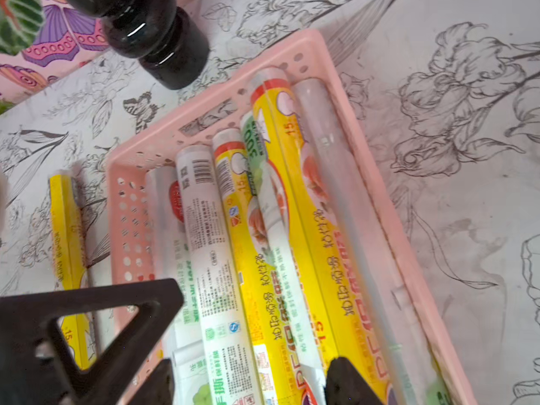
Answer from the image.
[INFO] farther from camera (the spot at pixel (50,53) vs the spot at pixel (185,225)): The spot at pixel (50,53)
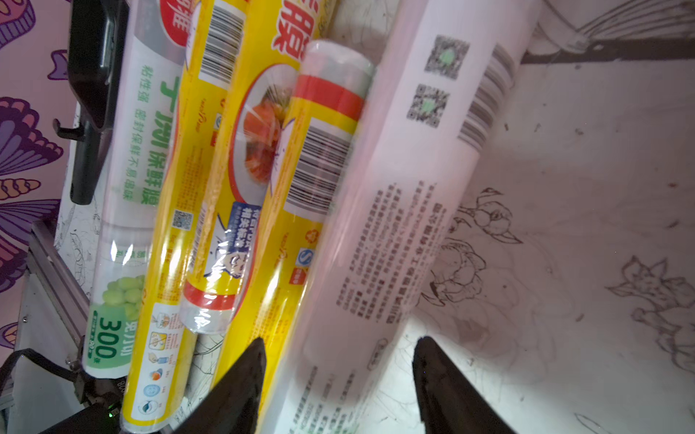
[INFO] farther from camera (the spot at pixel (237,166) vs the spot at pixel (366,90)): The spot at pixel (237,166)
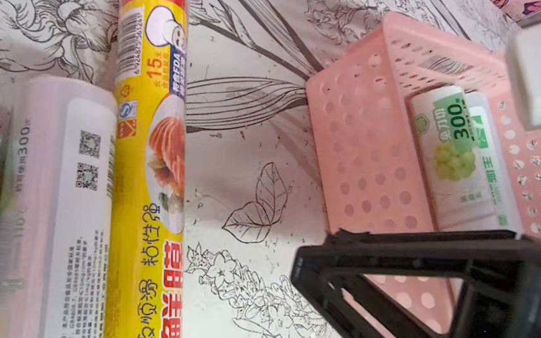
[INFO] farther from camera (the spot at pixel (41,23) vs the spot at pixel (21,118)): The spot at pixel (41,23)
